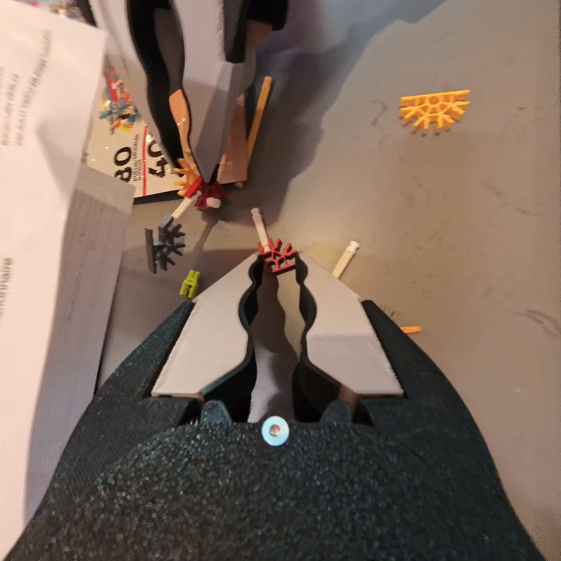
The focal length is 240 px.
> Say the depth of the instruction booklet at pixel <45, 212>.
About 5.6 centimetres from the camera.
> In this picture, how far from the camera is the small red connector at pixel <278, 258>?
The depth is 16.1 centimetres.
> the depth at the white rod at pixel <258, 223>?
The camera is 16.6 centimetres from the white rod at pixel <258, 223>.
> which one closer to camera, the spot at pixel <555, 199> or the spot at pixel <464, 48>?
I'd say the spot at pixel <555, 199>.
> Tell me which of the spot at pixel <387, 398> and the spot at pixel <524, 257> is more distant from the lens.
The spot at pixel <524, 257> is the more distant one.
> Find the depth of the spot at pixel <543, 399>.
Estimated at 12.1 centimetres.
> If I drew a straight line from the instruction booklet at pixel <45, 212> to the small red connector at pixel <278, 258>, how long would it be?
Roughly 11.8 centimetres in a straight line.
